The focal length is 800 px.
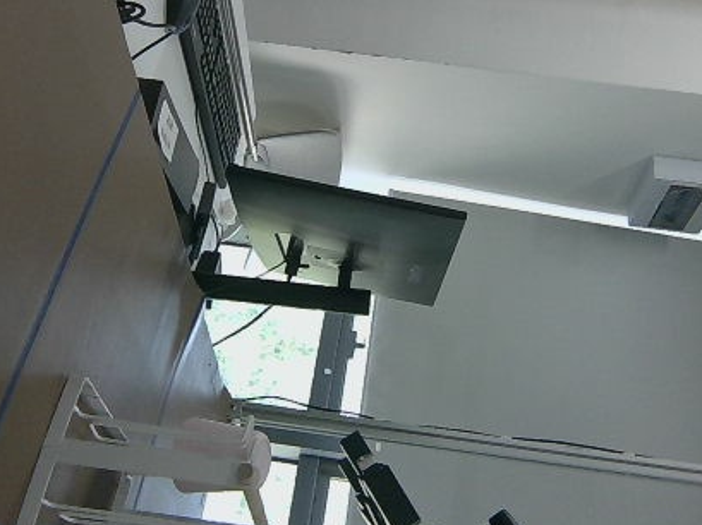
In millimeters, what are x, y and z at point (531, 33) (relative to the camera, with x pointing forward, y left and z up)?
(2378, -546, 694)

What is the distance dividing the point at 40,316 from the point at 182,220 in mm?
559

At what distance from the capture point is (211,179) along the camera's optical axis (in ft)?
4.832

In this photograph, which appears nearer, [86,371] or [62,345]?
[62,345]

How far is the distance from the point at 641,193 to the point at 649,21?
1.814 ft

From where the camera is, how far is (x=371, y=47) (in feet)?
7.708

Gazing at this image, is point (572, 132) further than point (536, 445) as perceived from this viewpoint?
Yes

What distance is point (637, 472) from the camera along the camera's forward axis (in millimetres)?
1372

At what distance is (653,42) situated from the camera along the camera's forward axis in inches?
92.96

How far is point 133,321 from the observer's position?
0.846 meters

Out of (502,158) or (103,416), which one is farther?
(502,158)

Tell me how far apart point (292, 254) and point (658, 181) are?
64.81 inches

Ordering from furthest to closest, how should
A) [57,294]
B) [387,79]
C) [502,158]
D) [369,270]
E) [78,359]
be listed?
1. [502,158]
2. [387,79]
3. [369,270]
4. [78,359]
5. [57,294]

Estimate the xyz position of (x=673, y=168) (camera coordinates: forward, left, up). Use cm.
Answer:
(251.2, -102.1, 29.7)

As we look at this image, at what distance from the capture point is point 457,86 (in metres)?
2.399

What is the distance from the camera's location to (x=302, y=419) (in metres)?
1.348

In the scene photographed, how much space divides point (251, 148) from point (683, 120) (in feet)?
4.552

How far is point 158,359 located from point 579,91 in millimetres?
1768

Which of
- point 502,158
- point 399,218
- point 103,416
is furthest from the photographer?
point 502,158

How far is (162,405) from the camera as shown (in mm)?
1003

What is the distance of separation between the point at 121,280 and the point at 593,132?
6.620 feet

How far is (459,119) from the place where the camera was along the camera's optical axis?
8.323 ft

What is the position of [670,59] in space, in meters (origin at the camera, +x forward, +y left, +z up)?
(2.335, -0.948, 0.604)
